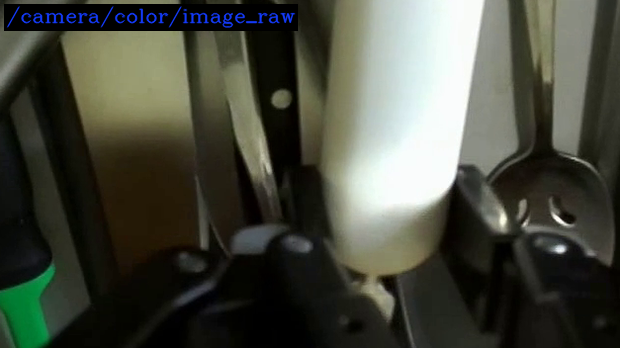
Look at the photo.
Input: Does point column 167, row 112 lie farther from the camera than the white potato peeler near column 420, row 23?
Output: yep
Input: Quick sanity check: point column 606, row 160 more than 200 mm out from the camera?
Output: yep
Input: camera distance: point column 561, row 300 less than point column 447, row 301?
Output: yep
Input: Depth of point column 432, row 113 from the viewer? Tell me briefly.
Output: Roughly 150 mm.
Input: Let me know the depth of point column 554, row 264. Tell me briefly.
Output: Approximately 125 mm.
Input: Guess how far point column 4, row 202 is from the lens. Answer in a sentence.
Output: It's roughly 243 mm from the lens.
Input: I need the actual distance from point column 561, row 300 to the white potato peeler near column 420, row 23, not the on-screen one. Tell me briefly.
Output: Roughly 58 mm in a straight line.
